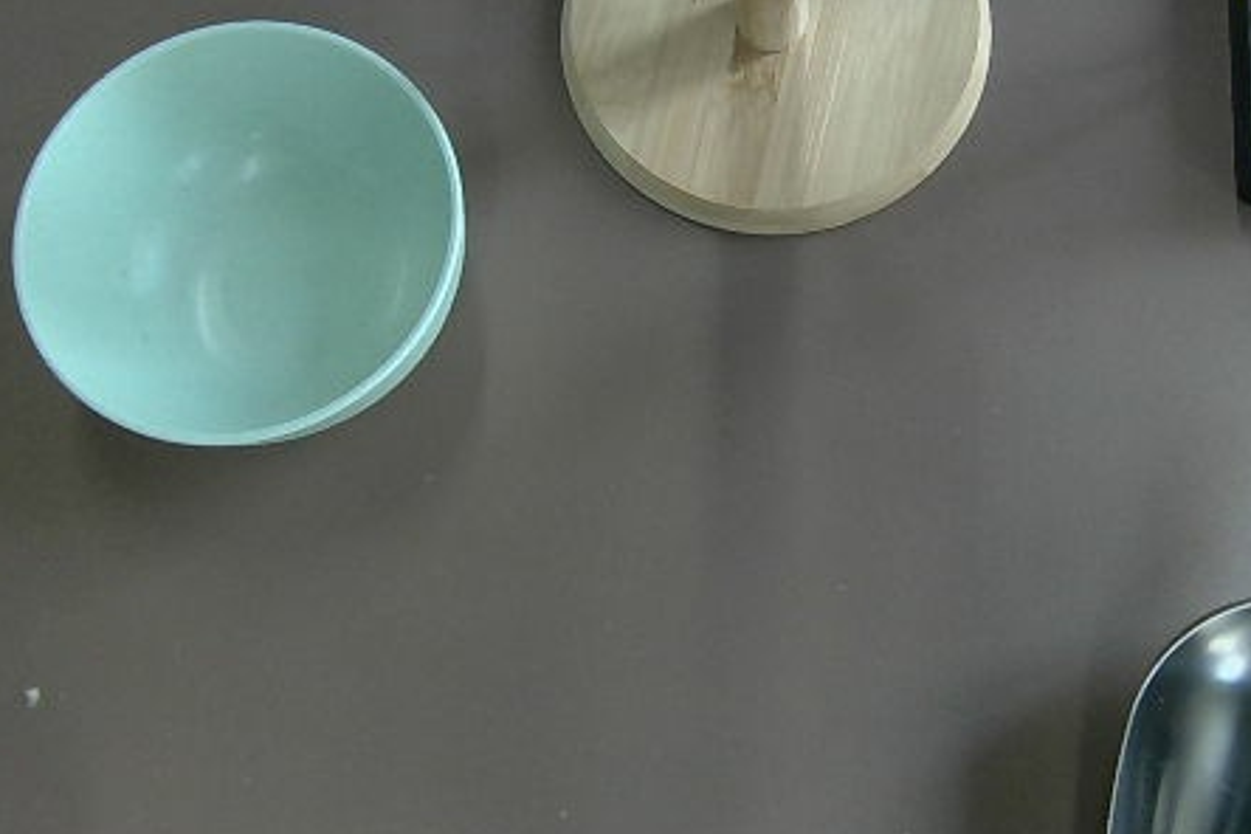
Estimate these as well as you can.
**With the gripper camera view in mind, would the pale green bowl at column 238, row 218 be wider than 2.3 inches?**
yep

**answer left or right: which way must the pale green bowl at column 238, row 218 move to be horizontally centred in the image?**
right

